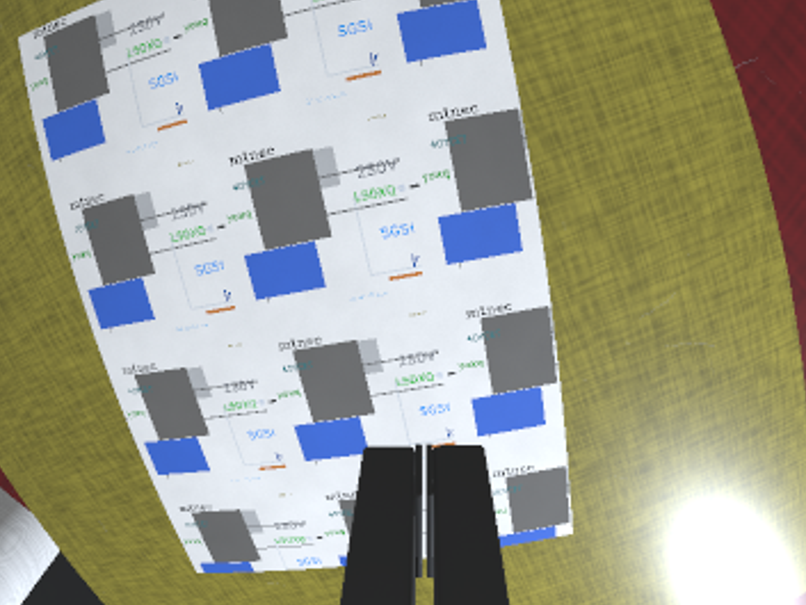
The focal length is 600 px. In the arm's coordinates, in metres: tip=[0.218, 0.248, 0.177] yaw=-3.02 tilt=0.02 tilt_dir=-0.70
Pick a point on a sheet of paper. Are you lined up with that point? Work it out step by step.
Sheet of paper: pixel (309, 229)
Going straight down, the gripper lands at: (427, 300)
Offset right in the picture ≈ -0.048 m
Offset up in the picture ≈ 0.030 m
Picture right, in the arm's axes = (cos(yaw), sin(yaw)) = (cos(-3.02), sin(-3.02)) = (-0.993, -0.121)
Picture up, in the arm's axes = (-sin(yaw), cos(yaw)) = (0.121, -0.993)
Move = offset right · picture right + offset up · picture up = -0.048 · (-0.993, -0.121) + 0.030 · (0.121, -0.993) = (0.051, -0.024) m
Goal = tip + move = (0.218, 0.248) + (0.051, -0.024) = (0.269, 0.224) m
Length of the move = √(0.051² + (-0.024)²) = 0.056 m
Lined up (within 0.02 m)? 0.056 ≥ 0.02, so no
